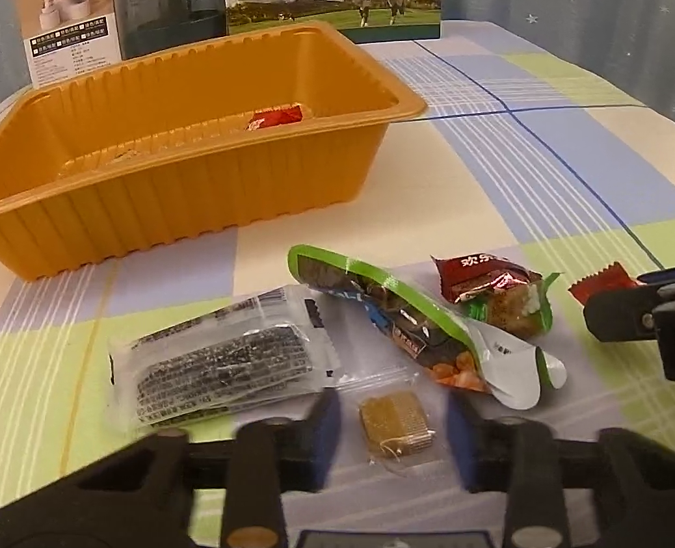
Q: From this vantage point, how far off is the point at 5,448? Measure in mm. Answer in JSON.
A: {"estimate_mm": 161}
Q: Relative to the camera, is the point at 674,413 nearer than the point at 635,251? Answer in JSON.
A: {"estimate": true}
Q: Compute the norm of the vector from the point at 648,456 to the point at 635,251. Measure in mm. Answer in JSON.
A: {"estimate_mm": 191}
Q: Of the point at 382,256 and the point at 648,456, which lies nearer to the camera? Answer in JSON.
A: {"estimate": "point at 648,456"}
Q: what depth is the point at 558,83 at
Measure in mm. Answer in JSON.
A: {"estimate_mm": 426}
